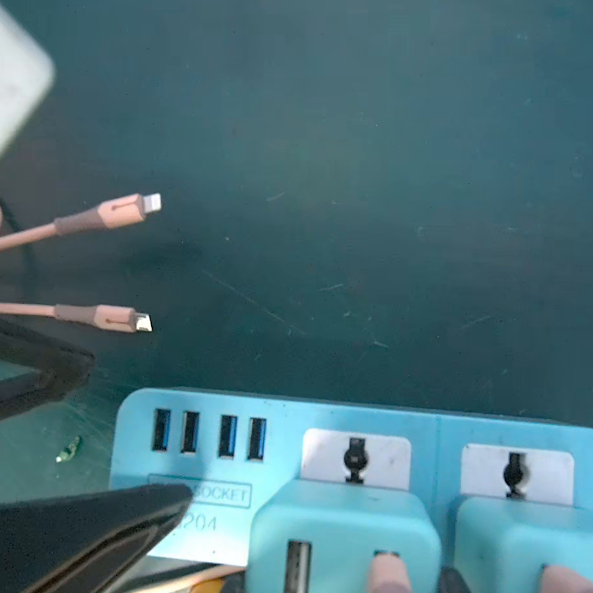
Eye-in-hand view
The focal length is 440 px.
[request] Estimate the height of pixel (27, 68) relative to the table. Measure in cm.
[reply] 12.0 centimeters
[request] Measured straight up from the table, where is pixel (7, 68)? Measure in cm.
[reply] 12.1 centimeters
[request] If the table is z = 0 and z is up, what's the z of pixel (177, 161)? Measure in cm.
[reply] 0.0 centimeters
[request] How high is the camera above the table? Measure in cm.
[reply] 17.3 centimeters
